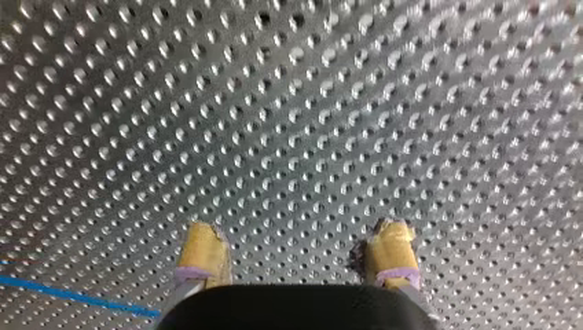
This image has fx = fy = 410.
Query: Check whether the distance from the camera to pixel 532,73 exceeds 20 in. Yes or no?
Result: no
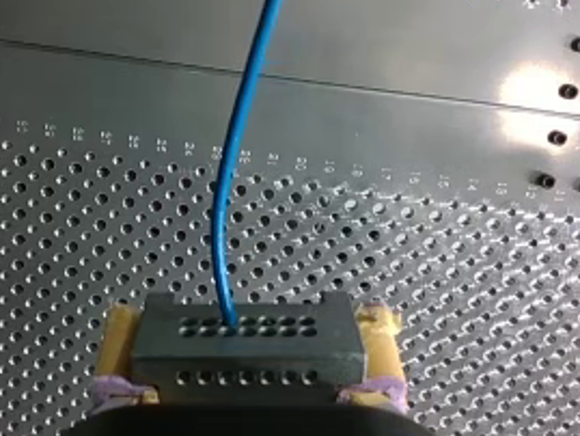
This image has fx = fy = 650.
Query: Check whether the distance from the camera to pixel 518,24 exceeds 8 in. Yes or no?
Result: yes
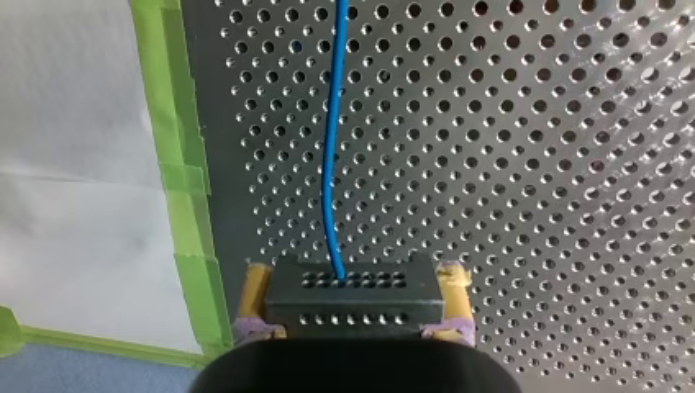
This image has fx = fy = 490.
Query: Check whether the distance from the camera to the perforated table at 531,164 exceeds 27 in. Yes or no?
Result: no
